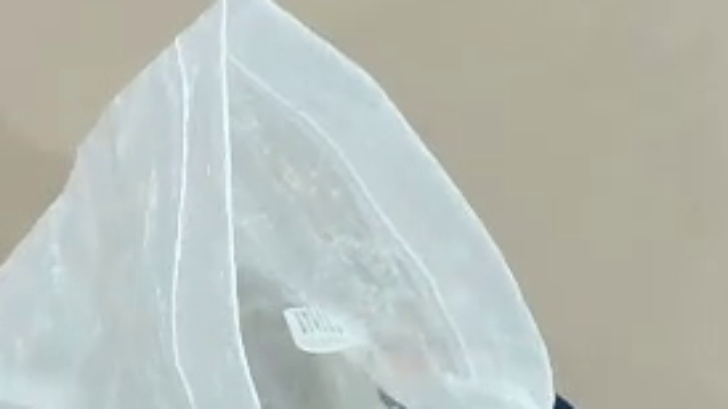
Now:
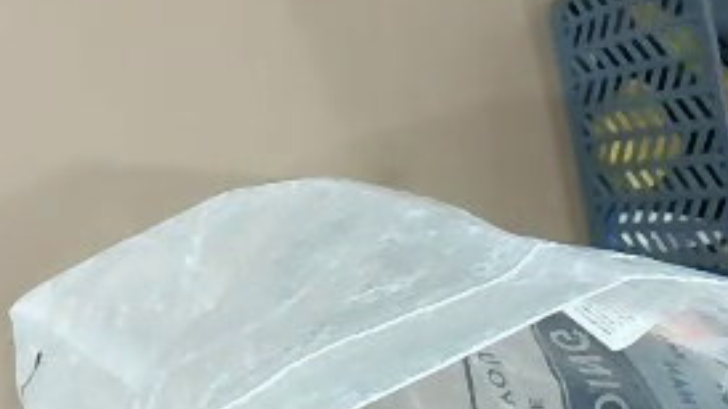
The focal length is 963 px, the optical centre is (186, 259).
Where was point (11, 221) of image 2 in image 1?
out of view
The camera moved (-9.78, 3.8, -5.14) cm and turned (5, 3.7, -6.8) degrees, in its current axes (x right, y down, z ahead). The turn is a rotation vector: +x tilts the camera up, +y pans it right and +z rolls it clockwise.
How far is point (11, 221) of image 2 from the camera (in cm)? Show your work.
Match in image 1: out of view, so can't triangulate
Depth ≈ 42.8 cm
